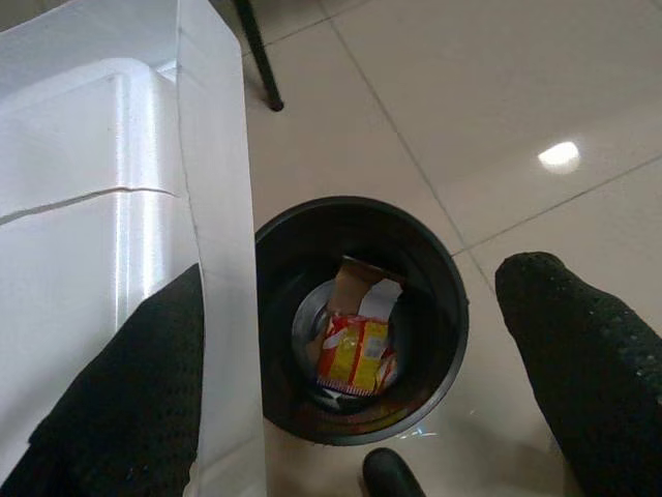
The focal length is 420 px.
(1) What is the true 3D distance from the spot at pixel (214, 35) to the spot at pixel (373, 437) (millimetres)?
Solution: 381 mm
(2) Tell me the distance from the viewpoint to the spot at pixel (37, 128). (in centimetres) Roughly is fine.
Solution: 14 cm
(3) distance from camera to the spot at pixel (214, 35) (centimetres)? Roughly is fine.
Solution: 14 cm
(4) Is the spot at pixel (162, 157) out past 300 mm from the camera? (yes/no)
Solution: no
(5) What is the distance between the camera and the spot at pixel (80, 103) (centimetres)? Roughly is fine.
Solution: 14 cm
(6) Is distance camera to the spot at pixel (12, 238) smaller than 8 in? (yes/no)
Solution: yes
